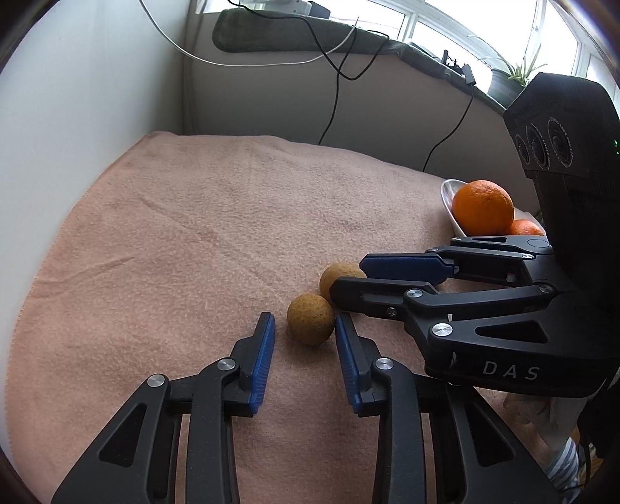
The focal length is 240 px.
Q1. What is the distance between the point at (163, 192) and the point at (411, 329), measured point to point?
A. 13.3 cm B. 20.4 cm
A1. B. 20.4 cm

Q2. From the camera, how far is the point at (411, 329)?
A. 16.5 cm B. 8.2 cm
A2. B. 8.2 cm

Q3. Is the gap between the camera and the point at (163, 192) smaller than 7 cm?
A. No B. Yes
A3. A. No

